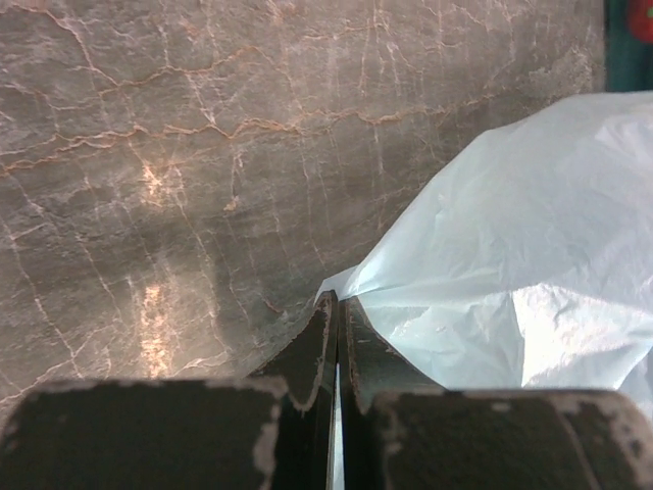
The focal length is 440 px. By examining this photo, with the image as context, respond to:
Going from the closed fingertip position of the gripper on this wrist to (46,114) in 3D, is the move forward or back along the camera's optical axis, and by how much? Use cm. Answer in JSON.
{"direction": "back", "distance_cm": 1.9}

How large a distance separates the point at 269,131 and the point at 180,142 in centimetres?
3.6

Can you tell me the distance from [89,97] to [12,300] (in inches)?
2.57

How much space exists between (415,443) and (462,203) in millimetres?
157

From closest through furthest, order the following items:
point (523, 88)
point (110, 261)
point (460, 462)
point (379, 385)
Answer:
point (460, 462) → point (379, 385) → point (110, 261) → point (523, 88)

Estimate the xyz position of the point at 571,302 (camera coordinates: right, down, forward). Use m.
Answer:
(0.095, 0.022, 0.166)

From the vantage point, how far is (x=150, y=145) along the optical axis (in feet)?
0.490

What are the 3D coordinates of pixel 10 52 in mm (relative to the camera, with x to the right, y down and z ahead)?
(-85, -52, 122)

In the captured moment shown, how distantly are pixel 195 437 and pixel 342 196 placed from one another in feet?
0.591

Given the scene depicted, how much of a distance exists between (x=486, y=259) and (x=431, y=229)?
0.081 ft

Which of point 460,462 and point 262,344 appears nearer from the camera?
point 460,462

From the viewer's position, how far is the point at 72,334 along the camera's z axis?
5.83 inches

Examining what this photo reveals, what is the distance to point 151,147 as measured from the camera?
15.0cm

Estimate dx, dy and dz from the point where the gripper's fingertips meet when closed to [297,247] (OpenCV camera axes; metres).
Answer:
(-0.017, -0.018, 0.048)

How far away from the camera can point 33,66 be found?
0.411 ft

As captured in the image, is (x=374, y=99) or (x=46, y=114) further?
(x=374, y=99)

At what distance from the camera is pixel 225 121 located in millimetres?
164

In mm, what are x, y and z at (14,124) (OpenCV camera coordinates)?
(-87, -34, 126)

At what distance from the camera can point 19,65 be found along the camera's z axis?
0.406ft

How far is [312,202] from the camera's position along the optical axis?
19.7 cm

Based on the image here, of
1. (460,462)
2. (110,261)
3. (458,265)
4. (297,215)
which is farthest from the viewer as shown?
(297,215)

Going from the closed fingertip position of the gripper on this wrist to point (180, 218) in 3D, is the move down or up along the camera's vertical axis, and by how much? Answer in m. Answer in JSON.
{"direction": "up", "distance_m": 0.028}

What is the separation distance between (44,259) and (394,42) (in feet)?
0.551

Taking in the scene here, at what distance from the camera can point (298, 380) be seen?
3.07 inches

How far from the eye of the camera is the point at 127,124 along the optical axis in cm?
14.4

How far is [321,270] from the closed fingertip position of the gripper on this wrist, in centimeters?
6.1

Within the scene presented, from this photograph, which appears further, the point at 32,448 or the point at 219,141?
the point at 219,141
